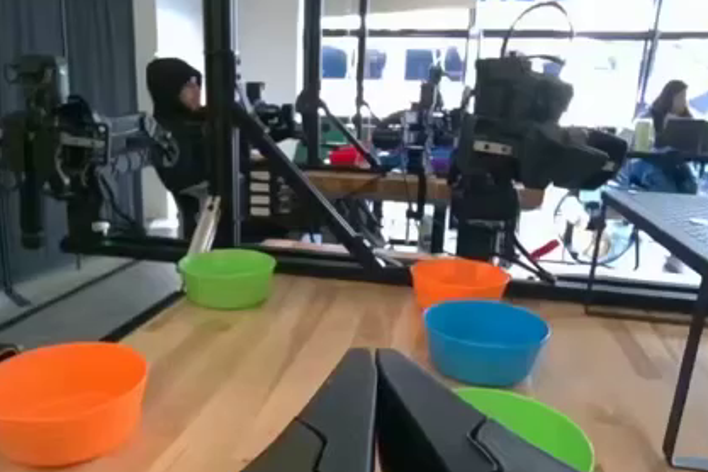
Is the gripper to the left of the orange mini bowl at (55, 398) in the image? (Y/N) N
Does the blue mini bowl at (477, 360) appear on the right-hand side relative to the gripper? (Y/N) Y
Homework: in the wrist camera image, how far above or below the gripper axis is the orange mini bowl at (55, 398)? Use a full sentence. According to the wrist camera, the orange mini bowl at (55, 398) sits relative to the claw's center line at 0.183m down.
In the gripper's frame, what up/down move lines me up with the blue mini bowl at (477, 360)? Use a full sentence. In the tool frame, the vertical correction needed to align with the blue mini bowl at (477, 360) is 0.182m down.
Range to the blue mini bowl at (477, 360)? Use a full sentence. From where the picture was taken, the blue mini bowl at (477, 360) is about 0.492m away.
